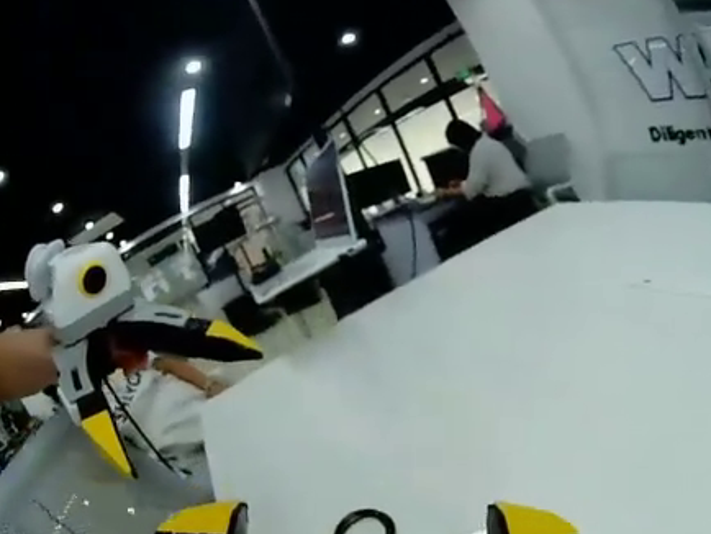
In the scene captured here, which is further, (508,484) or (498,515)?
(508,484)

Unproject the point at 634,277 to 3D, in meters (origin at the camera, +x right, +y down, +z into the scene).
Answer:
(0.409, -0.008, 0.392)

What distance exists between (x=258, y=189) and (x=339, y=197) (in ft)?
15.104

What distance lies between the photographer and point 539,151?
2.104m

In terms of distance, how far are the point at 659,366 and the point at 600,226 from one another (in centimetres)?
55.5

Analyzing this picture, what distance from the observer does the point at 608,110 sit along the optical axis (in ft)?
5.361

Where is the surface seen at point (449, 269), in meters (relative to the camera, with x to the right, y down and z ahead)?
(0.205, 0.002, 0.741)

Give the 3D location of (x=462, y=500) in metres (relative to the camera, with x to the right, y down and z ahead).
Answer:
(0.077, 0.163, 0.197)

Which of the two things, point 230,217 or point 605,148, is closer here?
point 605,148

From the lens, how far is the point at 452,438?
0.265 meters

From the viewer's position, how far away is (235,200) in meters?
4.934

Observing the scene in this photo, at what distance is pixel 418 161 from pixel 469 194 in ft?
6.873

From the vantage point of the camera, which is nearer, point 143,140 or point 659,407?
point 659,407

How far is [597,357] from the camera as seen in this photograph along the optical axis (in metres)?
0.280

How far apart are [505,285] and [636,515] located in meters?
0.448

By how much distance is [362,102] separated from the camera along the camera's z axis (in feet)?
14.079

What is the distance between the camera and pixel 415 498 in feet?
0.704

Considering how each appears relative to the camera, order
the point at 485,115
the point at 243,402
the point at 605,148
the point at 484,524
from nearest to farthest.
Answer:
the point at 484,524 < the point at 243,402 < the point at 605,148 < the point at 485,115

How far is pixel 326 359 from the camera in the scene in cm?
52.4

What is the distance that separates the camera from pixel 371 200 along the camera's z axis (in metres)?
2.744

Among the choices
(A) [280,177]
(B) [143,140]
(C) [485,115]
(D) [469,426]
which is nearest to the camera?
(D) [469,426]

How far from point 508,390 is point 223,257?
3.724m

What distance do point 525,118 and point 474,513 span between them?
8.333ft
